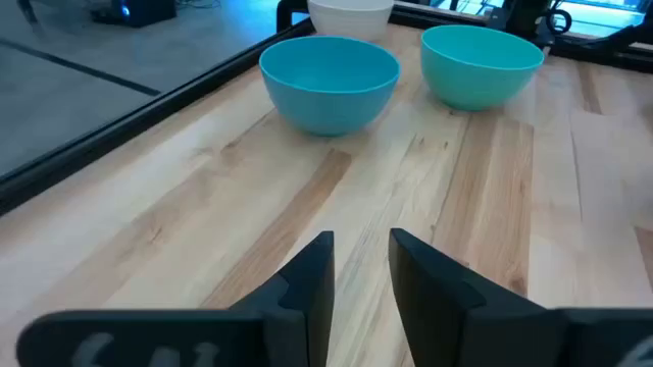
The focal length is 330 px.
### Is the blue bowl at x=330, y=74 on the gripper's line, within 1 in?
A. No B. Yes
A.

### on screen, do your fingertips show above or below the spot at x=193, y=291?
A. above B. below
A.

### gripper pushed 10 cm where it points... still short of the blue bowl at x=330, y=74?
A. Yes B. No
A.

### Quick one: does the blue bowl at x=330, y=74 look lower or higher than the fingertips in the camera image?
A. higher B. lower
A.

